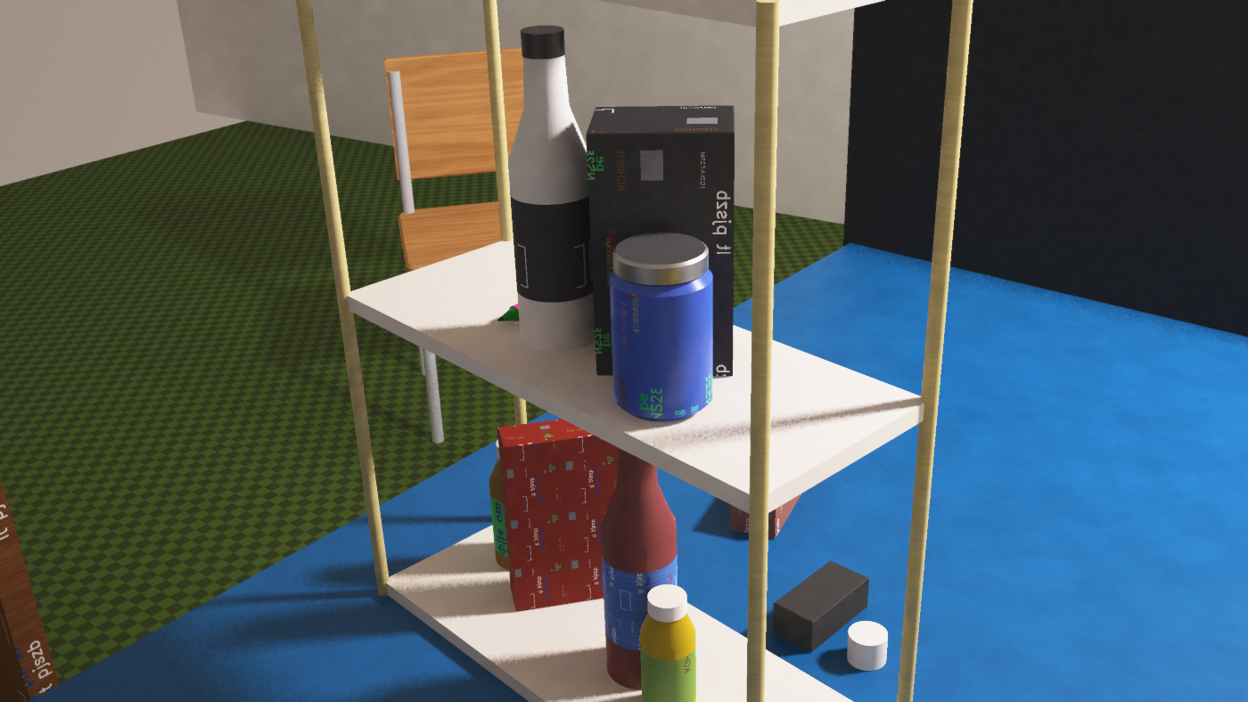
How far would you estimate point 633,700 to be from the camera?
3.363 ft

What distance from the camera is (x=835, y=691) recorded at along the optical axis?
102.7cm

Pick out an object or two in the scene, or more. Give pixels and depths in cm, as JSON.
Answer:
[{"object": "block", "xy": [820, 606], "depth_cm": 109.9}, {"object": "box", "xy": [554, 510], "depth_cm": 109.8}]

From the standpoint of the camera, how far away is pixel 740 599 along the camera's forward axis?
45.84 inches

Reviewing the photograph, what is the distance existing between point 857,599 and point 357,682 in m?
0.439

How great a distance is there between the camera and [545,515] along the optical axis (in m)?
1.098

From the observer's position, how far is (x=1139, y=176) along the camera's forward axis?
5.397ft

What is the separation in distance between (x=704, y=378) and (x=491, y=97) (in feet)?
1.295

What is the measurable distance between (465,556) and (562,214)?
1.455 ft

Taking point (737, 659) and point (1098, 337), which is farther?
point (1098, 337)

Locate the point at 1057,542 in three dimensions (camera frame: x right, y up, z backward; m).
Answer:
(0.419, -0.186, -1.229)

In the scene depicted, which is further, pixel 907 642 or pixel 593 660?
pixel 593 660

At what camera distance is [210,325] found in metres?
3.772

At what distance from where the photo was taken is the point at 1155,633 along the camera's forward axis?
3.615ft

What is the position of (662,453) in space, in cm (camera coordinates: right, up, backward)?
(2.5, -6.5, -80.8)

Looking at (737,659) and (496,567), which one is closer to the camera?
(737,659)

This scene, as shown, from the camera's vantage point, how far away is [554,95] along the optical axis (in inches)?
34.58

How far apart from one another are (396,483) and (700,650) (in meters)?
1.942
